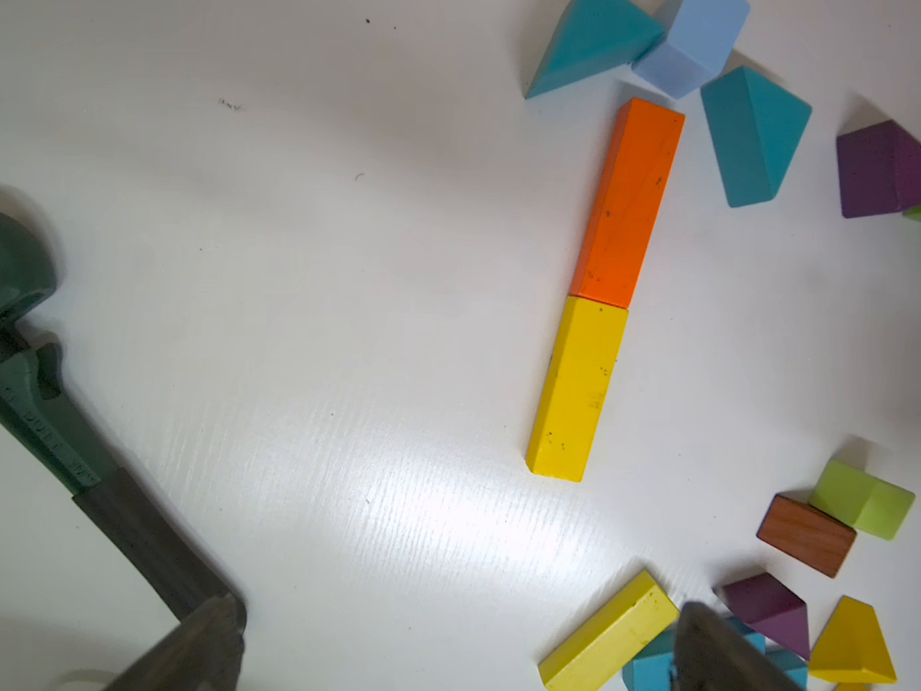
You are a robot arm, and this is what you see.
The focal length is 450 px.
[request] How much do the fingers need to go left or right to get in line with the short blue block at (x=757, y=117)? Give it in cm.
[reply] right by 13.7 cm
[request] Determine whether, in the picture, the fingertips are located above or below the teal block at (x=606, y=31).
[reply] below
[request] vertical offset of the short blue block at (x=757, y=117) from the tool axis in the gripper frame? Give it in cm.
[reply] up by 9.3 cm
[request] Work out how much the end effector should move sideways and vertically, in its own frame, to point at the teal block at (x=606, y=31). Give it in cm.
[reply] right by 6.3 cm; up by 12.3 cm
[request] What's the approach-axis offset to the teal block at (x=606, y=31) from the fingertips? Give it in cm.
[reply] 16.4 cm
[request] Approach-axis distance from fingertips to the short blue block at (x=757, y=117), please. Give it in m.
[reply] 0.167 m
